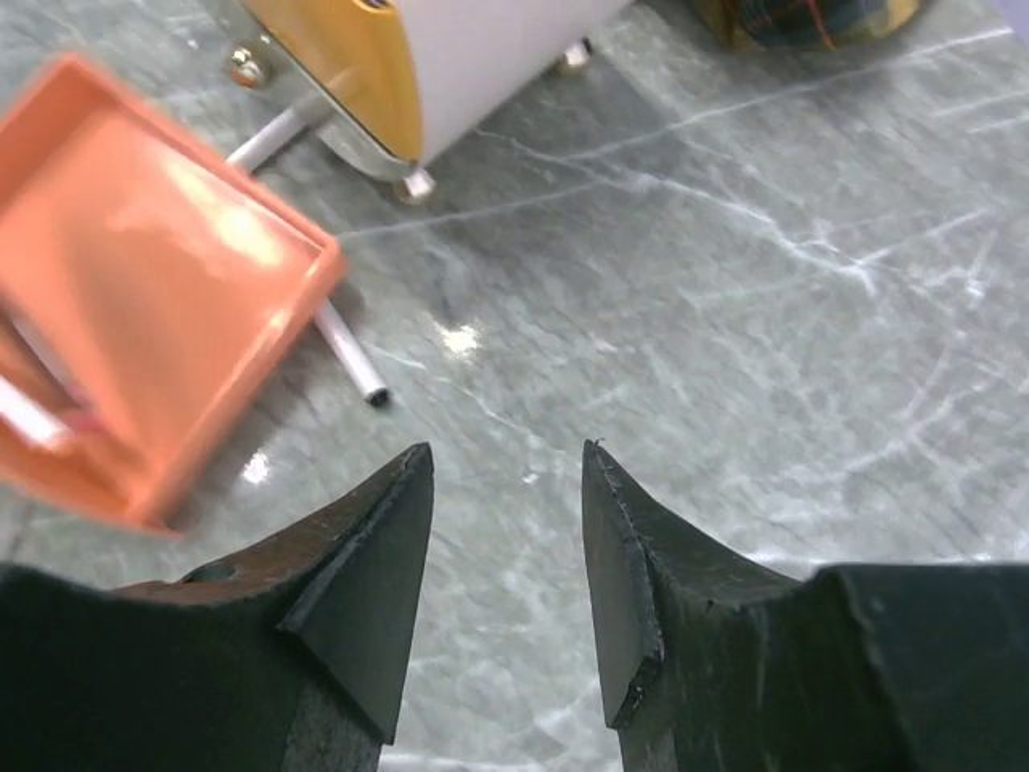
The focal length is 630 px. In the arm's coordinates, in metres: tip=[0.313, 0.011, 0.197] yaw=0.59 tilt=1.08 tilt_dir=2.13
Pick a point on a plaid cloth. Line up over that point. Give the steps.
Plaid cloth: at (742, 23)
Spot straight below the gripper: (500, 491)
Error right in the picture ≈ 0.139 m
Error up in the picture ≈ 0.269 m
Picture right, in the arm's axes = (cos(yaw), sin(yaw)) = (cos(0.59), sin(0.59)) = (0.831, 0.556)
Picture up, in the arm's axes = (-sin(yaw), cos(yaw)) = (-0.556, 0.831)
Move = error right × picture right + error up × picture up = 0.139 × (0.831, 0.556) + 0.269 × (-0.556, 0.831) = (-0.034, 0.301) m
Goal = tip + move = (0.313, 0.011) + (-0.034, 0.301) = (0.279, 0.312) m
Distance to move = √((-0.034)² + 0.301²) = 0.303 m
Lined up to begin with (within 0.02 m)? 0.303 ≥ 0.02, so no
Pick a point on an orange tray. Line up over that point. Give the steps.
Orange tray: at (163, 272)
Spot straight below the gripper: (500, 491)
Error right in the picture ≈ -0.179 m
Error up in the picture ≈ 0.112 m
Picture right, in the arm's axes = (cos(yaw), sin(yaw)) = (cos(0.59), sin(0.59)) = (0.831, 0.556)
Picture up, in the arm's axes = (-sin(yaw), cos(yaw)) = (-0.556, 0.831)
Move = error right × picture right + error up × picture up = -0.179 × (0.831, 0.556) + 0.112 × (-0.556, 0.831) = (-0.211, -0.006) m
Goal = tip + move = (0.313, 0.011) + (-0.211, -0.006) = (0.102, 0.005) m
Distance to move = √((-0.211)² + (-0.006)²) = 0.211 m
Lined up to begin with (within 0.02 m)? 0.211 ≥ 0.02, so no
